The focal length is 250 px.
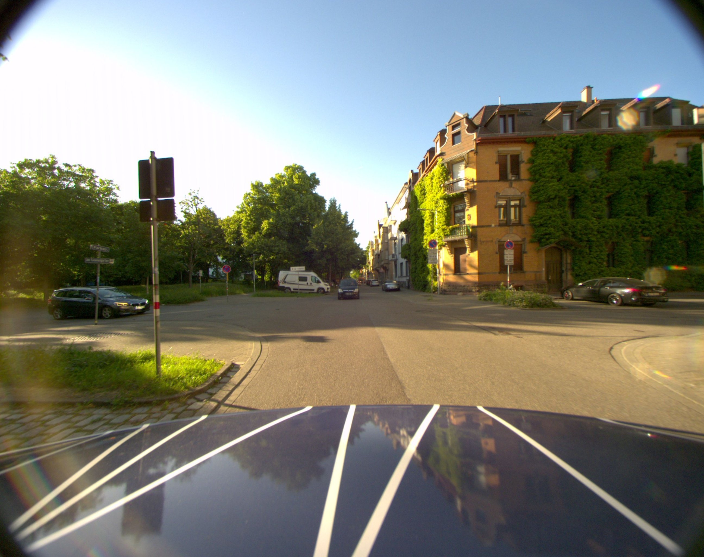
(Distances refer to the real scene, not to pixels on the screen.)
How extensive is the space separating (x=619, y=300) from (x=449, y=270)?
9585mm

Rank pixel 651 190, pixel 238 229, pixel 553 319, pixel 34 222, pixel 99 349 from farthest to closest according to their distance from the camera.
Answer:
pixel 238 229 → pixel 34 222 → pixel 651 190 → pixel 553 319 → pixel 99 349

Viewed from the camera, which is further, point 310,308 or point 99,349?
point 310,308

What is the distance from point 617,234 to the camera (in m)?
17.6

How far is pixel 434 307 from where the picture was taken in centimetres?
1438

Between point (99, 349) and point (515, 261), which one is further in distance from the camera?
point (515, 261)

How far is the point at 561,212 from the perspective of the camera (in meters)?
17.6

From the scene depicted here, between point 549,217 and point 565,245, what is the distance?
8.05 ft

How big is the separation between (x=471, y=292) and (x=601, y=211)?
1051 centimetres

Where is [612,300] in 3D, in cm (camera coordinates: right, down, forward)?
(1329, 100, 1266)

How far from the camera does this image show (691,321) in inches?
351

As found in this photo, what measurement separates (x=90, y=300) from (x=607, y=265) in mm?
33992

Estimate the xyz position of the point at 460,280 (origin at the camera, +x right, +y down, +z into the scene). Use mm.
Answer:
(8392, -63, 19343)

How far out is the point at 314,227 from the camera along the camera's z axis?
3312 cm

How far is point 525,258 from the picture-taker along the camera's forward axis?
18250mm

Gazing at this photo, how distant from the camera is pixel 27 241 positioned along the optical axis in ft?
62.5

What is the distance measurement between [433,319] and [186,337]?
8501 millimetres

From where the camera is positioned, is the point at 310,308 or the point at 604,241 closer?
the point at 310,308

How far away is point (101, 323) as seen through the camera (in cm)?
1161

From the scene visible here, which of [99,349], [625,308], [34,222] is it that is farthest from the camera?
[34,222]

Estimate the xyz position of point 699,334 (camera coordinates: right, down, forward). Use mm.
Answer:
(9772, 1492, 6987)

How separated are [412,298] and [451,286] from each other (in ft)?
10.4

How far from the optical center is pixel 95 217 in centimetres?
2183
